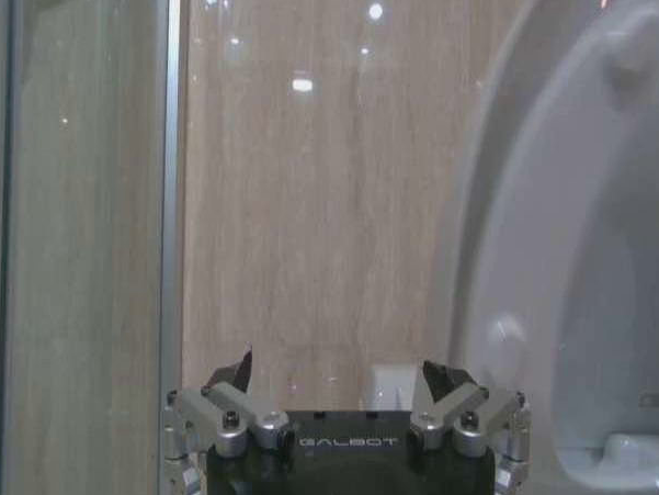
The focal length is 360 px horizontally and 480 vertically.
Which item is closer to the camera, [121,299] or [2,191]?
[2,191]

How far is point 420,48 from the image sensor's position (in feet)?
2.59

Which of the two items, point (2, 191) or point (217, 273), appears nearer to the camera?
point (2, 191)

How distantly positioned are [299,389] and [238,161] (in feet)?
1.23

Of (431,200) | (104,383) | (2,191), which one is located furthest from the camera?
(431,200)

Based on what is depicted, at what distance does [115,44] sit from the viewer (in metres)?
0.72

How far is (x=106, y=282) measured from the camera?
2.184 ft

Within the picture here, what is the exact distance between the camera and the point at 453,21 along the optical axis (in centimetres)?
79.7

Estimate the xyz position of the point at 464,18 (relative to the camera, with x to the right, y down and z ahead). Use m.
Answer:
(0.296, -0.380, 0.798)

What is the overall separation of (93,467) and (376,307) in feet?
1.87

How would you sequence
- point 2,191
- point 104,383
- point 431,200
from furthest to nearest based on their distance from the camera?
1. point 431,200
2. point 104,383
3. point 2,191

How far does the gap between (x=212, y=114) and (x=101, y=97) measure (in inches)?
8.53

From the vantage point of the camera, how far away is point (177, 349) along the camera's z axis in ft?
2.23

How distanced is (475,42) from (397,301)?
1.514 ft

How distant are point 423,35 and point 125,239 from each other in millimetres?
697

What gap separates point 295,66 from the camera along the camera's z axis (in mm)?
772

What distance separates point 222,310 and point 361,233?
1.019ft

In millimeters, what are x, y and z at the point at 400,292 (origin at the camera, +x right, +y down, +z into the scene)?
(148, 72, 755)

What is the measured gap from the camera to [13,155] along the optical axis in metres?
0.35

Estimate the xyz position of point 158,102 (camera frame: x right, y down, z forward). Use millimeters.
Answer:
(-340, -214, 703)

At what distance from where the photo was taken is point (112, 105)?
0.71 m

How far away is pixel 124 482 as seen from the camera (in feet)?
2.01

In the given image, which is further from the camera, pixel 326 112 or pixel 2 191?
pixel 326 112
